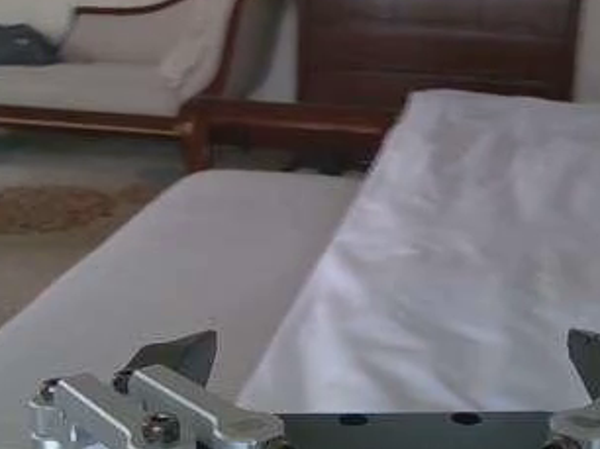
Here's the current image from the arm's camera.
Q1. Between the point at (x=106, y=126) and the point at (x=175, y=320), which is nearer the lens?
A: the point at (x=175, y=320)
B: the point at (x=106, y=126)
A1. A

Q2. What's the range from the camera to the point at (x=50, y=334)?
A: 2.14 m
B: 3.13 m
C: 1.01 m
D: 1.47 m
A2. C

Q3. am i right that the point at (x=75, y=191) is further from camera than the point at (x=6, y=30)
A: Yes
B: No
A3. B

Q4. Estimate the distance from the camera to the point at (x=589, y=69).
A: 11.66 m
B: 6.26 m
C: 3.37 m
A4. C

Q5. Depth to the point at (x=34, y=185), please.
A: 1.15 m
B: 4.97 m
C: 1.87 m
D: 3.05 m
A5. D

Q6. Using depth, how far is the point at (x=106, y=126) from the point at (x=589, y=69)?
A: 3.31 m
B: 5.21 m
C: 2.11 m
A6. C

